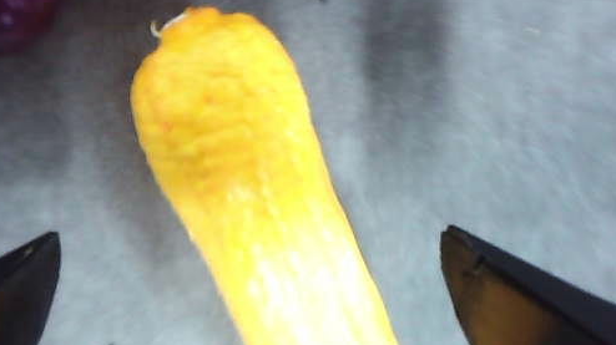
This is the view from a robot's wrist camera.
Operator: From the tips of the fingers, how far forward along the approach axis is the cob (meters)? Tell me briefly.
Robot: Approximately 0.007 metres.
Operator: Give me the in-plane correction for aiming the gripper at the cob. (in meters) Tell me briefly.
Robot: That's 0.001 metres right and 0.003 metres up.
